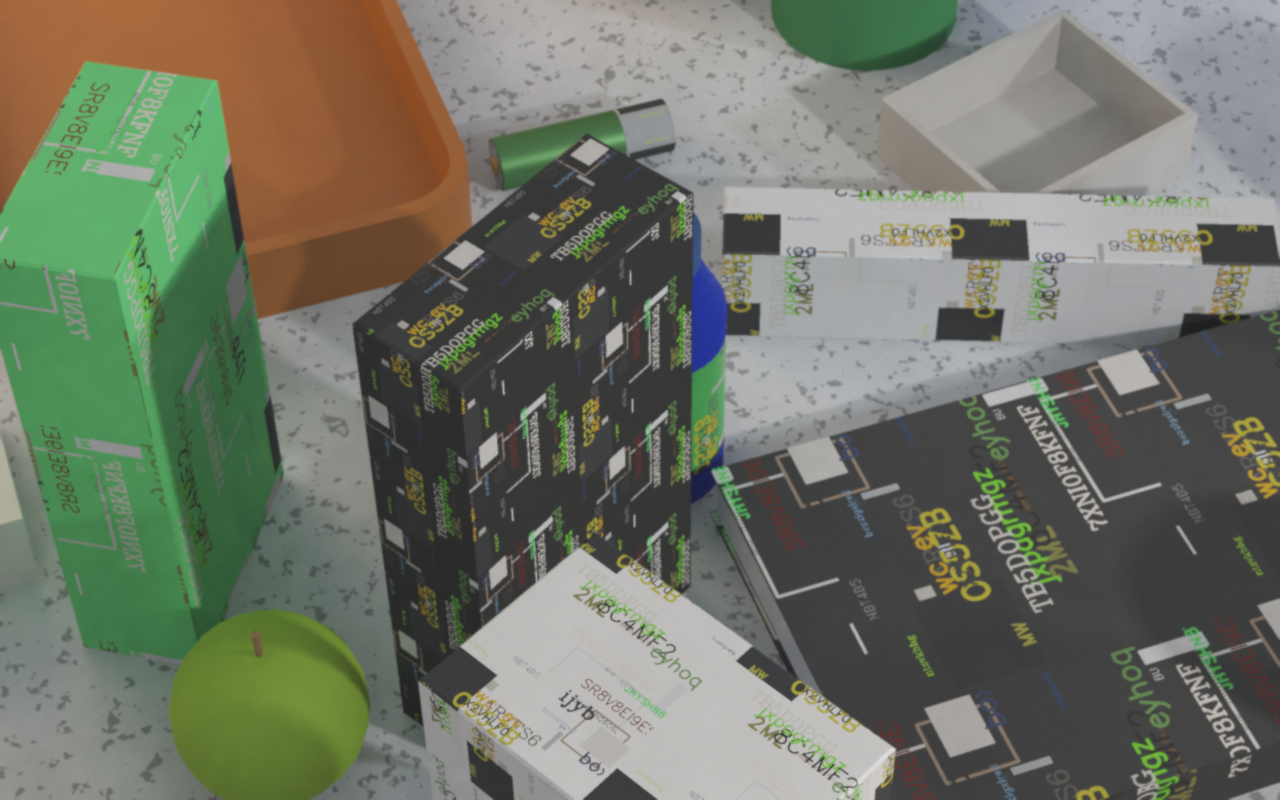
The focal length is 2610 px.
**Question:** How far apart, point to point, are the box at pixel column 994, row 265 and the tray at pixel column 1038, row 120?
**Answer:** about 12.7 cm

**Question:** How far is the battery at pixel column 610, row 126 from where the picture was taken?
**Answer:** about 100.5 cm

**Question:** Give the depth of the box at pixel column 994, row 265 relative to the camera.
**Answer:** about 92.5 cm

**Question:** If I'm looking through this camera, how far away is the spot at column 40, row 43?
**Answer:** about 106.7 cm

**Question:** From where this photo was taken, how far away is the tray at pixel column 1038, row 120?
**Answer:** about 103.0 cm

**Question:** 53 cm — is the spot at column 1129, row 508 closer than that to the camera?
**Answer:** no

